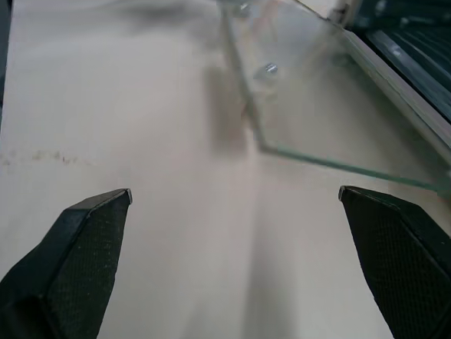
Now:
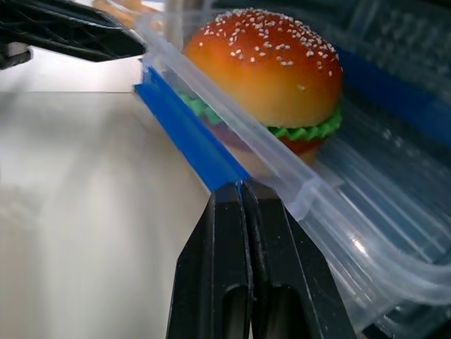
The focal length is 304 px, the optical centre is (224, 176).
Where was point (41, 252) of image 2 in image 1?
[251, 100]
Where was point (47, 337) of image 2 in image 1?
[261, 137]
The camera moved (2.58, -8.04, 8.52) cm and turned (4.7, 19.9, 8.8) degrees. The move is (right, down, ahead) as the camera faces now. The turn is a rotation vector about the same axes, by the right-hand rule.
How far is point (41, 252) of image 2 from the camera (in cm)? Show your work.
Same point in image 1: (251, 100)
Lens distortion: small
Corrected for the turn = (251, 100) rotated by (-4.7, -19.9, -8.8) degrees = (134, 129)
Shift in y = 129 - 252 = -123 px
Pixels from centre = 129 - 176 = -47 px
Depth = (focal length * move down - pixels from centre * move ahead) / shift = (304 * (-8.04) - (-47) * 8.52) / (-123) = (-2444.16 - (-400.44)) / (-123) = -2043.72 / (-123) = 16.6 cm
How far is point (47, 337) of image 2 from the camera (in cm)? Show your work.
Same point in image 1: (261, 137)
Lens distortion: small
Corrected for the turn = (261, 137) rotated by (-4.7, -19.9, -8.8) degrees = (150, 165)
Shift in y = 165 - 337 = -172 px
Pixels from centre = 165 - 176 = -11 px
Depth = (focal length * move down - pixels from centre * move ahead) / shift = (304 * (-8.04) - (-11) * 8.52) / (-172) = (-2444.16 - (-93.72)) / (-172) = -2350.44 / (-172) = 13.7 cm
